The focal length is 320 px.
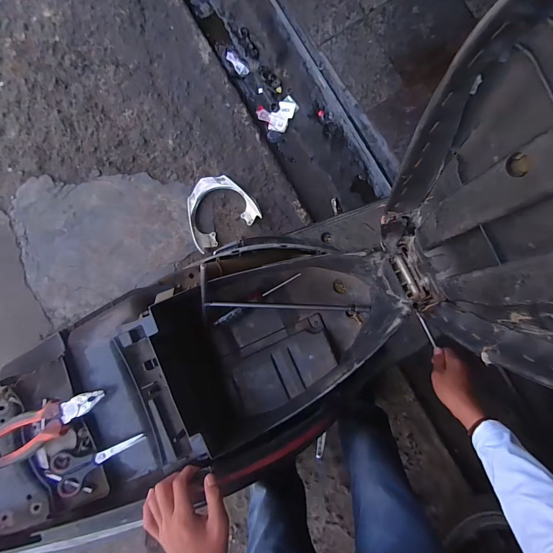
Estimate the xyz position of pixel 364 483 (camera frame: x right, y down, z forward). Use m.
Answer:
(0.169, 0.397, 0.613)

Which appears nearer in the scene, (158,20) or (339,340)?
(339,340)

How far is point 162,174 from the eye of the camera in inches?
48.92

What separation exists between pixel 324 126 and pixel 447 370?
94.7 centimetres

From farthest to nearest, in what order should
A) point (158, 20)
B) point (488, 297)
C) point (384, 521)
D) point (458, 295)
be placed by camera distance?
point (158, 20) > point (384, 521) > point (458, 295) > point (488, 297)

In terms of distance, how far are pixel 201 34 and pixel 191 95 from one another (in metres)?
0.23

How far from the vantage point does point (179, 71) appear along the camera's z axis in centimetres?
122.9

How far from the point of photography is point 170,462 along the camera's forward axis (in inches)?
18.24

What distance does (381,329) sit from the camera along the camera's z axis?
504mm

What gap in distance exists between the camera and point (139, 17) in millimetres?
1247

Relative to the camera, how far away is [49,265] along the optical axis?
126.0cm

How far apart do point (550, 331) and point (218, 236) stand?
1.03 metres

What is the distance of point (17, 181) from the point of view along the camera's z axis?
1324mm

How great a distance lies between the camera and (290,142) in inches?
46.62

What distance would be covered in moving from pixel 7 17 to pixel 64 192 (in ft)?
2.65

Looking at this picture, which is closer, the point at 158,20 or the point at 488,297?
the point at 488,297

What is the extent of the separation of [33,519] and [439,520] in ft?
3.73

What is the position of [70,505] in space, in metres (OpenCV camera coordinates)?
(-0.295, 0.327, 0.457)

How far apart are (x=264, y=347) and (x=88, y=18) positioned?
154.8 cm

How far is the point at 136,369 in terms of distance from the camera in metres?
0.47

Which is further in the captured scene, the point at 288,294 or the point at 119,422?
the point at 288,294

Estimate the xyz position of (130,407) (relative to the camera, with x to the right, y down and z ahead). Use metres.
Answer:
(-0.216, 0.193, 0.472)

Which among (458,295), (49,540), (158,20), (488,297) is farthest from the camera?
(158,20)
